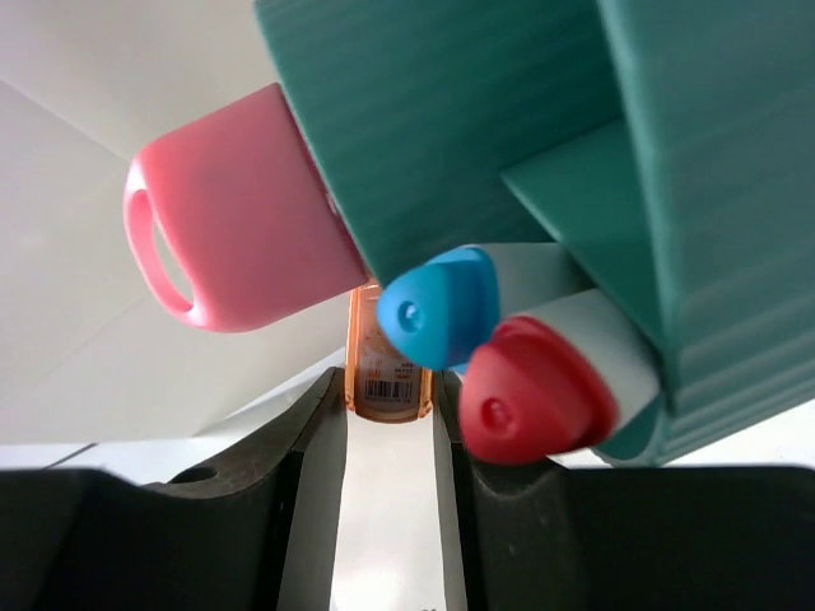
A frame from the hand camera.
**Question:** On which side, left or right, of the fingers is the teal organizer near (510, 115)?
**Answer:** right

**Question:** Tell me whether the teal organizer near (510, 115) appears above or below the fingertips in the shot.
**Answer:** above

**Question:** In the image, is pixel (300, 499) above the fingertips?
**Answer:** no

